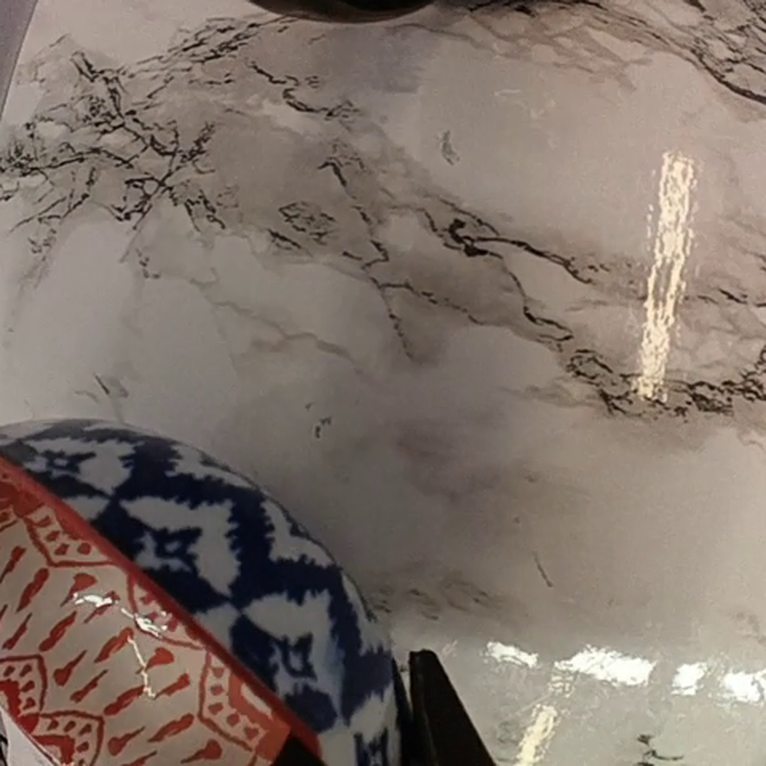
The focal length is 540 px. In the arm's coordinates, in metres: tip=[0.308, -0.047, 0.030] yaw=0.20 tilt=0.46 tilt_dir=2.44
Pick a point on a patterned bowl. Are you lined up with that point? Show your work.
Patterned bowl: pixel (107, 671)
Spot straight below the gripper: (415, 616)
Gap right in the image ~ -0.068 m
Gap up in the image ~ -0.014 m
Image right, in the arm's axes = (cos(yaw), sin(yaw)) = (cos(0.20), sin(0.20)) = (0.980, 0.199)
Image up, in the arm's axes = (-sin(yaw), cos(yaw)) = (-0.199, 0.980)
Move = gap right * image right + gap up * image up = -0.068 * (0.980, 0.199) + (-0.014) * (-0.199, 0.980) = (-0.064, -0.027) m
Target = tip + move = (0.308, -0.047) + (-0.064, -0.027) = (0.244, -0.074) m
Length of the move = sqrt((-0.064)**2 + (-0.027)**2) = 0.069 m
Lined up (within 0.02 m)? 0.069 >= 0.02, so no
